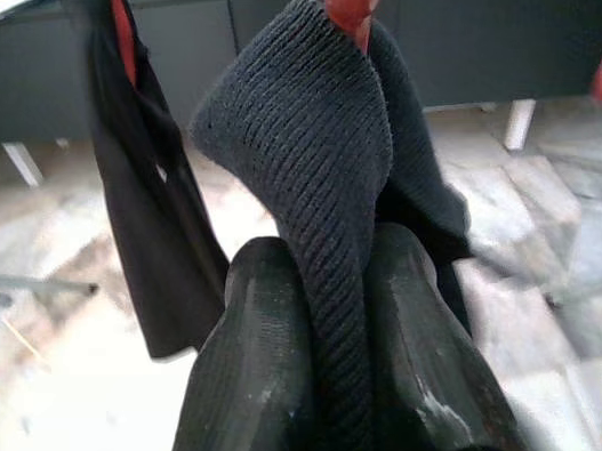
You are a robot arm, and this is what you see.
Range to the dark knitted garment seen at (x=324, y=182)? Report lengths in inches. Roughly 2.7 inches from the viewpoint.
Estimate the distance from the camera to pixel (x=545, y=246). Report lengths in inches. Its depth is about 41.0 inches.
Has pixel (x=492, y=150) got more than 70 inches of space between it and the camera? (yes/no) No
distance camera pixel (x=520, y=254)
Report lengths in inches. That's 40.7 inches.
Between pixel (x=561, y=361) and pixel (x=568, y=235), what's closest to the camera? I'd say pixel (x=561, y=361).
